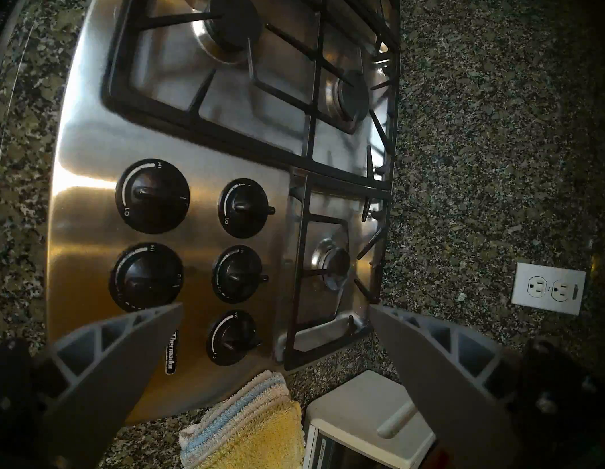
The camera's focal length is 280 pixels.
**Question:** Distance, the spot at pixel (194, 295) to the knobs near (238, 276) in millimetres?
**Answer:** about 51 mm

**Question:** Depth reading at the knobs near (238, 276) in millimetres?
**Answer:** about 302 mm

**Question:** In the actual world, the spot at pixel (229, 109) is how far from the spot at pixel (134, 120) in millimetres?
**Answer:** about 104 mm

